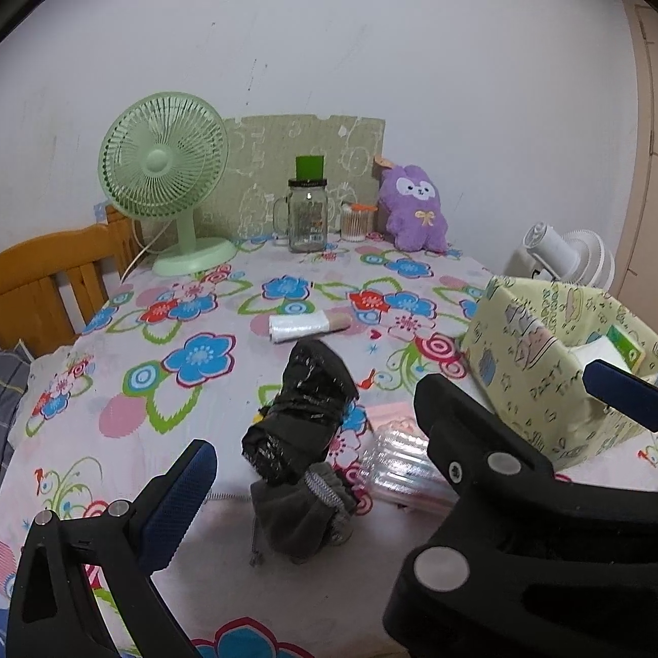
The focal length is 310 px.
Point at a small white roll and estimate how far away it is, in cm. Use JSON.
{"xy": [308, 324], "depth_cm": 33.4}
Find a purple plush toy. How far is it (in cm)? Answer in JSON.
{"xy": [414, 208], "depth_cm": 57.9}
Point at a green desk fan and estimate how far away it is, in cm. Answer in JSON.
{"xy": [164, 167], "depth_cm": 34.0}
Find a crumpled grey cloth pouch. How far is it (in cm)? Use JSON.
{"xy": [303, 517], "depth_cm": 15.4}
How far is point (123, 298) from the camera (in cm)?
42.2
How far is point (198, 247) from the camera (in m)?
0.542
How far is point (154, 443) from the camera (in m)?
0.218
